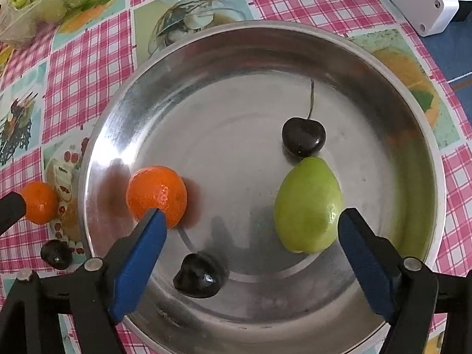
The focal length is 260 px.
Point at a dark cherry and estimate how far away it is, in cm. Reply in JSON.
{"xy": [200, 277], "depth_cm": 13.7}
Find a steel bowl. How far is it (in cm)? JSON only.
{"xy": [205, 109], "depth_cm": 18.9}
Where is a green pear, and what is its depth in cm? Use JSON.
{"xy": [309, 202], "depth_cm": 13.0}
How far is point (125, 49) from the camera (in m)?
0.22
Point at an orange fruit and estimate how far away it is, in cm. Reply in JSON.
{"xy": [153, 186], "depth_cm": 14.1}
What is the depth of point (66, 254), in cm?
16.1
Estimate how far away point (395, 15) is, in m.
0.20
